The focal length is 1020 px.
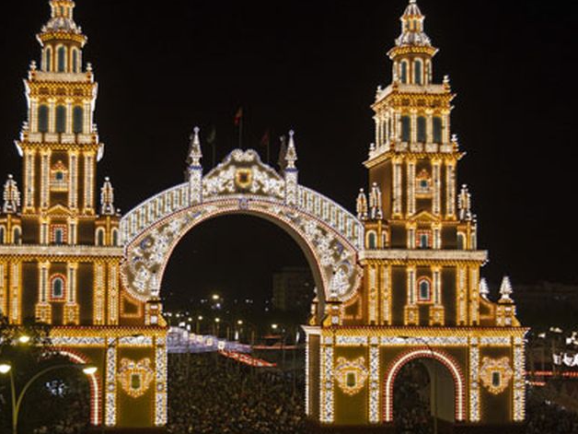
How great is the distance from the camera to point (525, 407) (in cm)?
5719

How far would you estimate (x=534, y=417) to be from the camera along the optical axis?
53149 mm

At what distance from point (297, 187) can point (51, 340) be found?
48.6 ft

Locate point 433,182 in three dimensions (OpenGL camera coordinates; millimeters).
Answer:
(7169, 1684, -51417)

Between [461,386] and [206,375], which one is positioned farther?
[206,375]

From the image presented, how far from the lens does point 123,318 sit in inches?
1876

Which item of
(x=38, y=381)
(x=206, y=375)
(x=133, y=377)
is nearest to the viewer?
(x=38, y=381)

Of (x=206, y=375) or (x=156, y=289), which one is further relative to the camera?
(x=206, y=375)

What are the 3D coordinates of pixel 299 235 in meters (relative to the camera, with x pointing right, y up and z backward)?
(0.52, -0.92, -51.06)

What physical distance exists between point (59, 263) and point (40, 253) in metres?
1.02

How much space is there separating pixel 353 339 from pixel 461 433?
6770 mm

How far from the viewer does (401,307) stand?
50.6 meters

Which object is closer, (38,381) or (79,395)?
(38,381)

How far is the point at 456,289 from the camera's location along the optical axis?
168 ft

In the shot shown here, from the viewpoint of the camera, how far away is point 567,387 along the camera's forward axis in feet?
212

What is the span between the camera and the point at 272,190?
5051 cm

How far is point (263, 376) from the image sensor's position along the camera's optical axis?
244ft

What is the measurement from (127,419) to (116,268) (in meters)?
7.00

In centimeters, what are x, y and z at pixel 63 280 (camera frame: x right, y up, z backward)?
(-1043, -295, -4687)

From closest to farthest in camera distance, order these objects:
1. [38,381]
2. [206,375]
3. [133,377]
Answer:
[38,381] → [133,377] → [206,375]

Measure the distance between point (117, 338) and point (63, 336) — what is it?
352cm

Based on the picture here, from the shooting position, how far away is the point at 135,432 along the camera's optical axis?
46518 mm

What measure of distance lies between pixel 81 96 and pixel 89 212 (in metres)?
5.52
